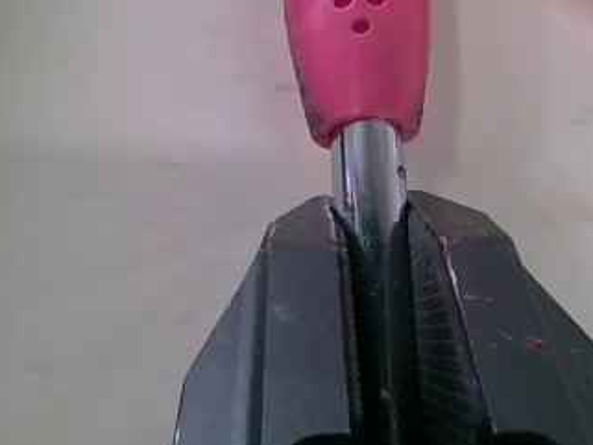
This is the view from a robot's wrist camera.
Point 488,141 and point 305,17 differ in depth, and the closer of them is point 305,17.
Of the two, point 128,205 and point 300,215, the farther is point 128,205.
The z-distance from the camera to point 95,290 is 4.3 inches.
Looking through the camera, point 34,185 is about 4.5 inches away.
From the lens, point 146,207 is about 4.6 inches away.
The distance of point 128,205 from point 305,17 is about 1.6 inches.
The 3D distance between point 300,215 and point 95,290 comes to 1.5 inches.
